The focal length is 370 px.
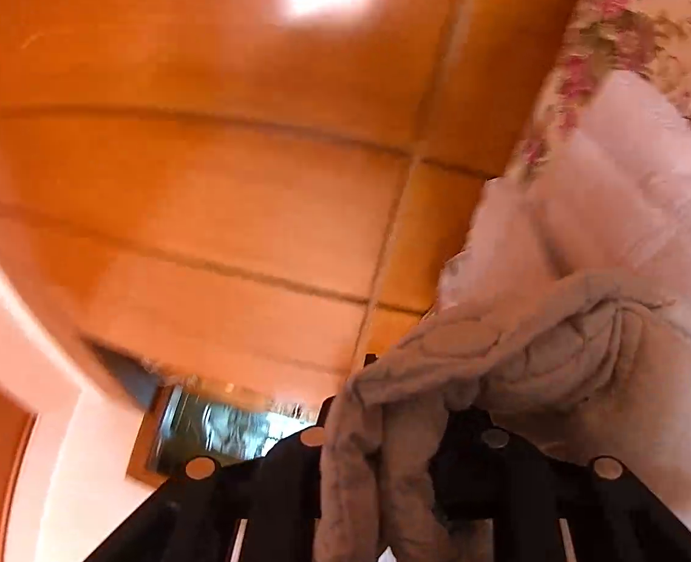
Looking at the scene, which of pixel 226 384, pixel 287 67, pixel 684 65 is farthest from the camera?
pixel 226 384

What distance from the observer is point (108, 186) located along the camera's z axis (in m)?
0.68

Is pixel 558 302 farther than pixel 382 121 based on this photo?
No

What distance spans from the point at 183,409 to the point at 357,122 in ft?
9.19

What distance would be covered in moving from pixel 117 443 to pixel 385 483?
292.4 cm

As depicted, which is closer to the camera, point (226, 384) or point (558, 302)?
point (558, 302)

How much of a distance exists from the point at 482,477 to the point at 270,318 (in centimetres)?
87.9

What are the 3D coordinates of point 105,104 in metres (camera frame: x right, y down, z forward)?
(-0.456, -0.316, 0.532)

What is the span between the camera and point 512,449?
2.83 inches

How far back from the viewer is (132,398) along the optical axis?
6.754 feet

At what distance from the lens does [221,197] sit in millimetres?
660

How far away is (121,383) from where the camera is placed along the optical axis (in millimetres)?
1873

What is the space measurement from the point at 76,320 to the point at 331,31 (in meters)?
1.43

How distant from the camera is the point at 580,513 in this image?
55 mm

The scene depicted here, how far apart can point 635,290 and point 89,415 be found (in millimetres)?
2957

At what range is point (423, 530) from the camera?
7.2cm

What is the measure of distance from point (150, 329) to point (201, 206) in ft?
2.06

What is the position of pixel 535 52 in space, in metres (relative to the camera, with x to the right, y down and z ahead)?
(0.236, -0.298, 0.372)

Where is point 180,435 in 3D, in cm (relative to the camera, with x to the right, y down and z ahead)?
(-132.6, 119.8, 256.7)

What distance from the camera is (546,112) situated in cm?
31.6

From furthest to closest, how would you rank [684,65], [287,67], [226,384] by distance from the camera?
[226,384]
[287,67]
[684,65]

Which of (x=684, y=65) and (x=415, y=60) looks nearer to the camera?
(x=684, y=65)

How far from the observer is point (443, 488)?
0.07 meters
